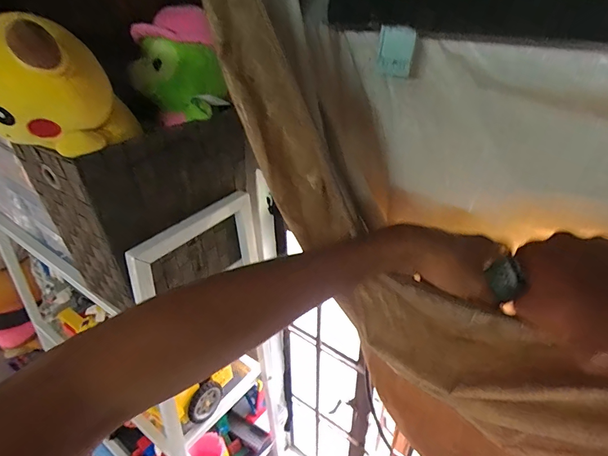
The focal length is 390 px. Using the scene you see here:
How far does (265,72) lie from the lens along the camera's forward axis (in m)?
0.36

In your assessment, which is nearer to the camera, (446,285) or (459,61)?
(446,285)

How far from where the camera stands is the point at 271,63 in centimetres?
36.1

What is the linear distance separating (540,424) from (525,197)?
10.15 inches

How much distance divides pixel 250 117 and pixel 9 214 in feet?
2.21

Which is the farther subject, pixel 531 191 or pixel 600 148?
pixel 531 191

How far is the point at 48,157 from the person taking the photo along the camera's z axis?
1.421 ft

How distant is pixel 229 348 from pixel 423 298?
6.78 inches

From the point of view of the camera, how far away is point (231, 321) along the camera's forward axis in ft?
0.84

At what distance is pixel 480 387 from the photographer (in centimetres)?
31.2

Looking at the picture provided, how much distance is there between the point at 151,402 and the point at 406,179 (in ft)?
1.24

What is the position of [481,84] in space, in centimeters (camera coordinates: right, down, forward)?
(19.7, -15.9, 43.5)

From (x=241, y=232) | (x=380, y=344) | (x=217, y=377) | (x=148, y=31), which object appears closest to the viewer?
(x=380, y=344)

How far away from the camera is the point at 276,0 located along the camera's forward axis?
0.36m

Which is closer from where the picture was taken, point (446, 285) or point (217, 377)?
point (446, 285)

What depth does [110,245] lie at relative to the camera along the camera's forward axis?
49.5 centimetres

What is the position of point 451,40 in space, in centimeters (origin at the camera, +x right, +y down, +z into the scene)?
(15.2, -19.4, 40.6)

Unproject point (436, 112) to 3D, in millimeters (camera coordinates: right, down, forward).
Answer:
(155, -136, 459)

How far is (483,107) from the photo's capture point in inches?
17.50

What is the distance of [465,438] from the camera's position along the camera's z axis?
43.9 cm

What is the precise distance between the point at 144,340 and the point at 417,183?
37.3 cm

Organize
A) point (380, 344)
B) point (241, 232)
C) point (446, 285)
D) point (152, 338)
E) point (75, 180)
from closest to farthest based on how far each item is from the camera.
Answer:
point (152, 338)
point (446, 285)
point (380, 344)
point (75, 180)
point (241, 232)

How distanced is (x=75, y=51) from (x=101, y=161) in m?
0.11
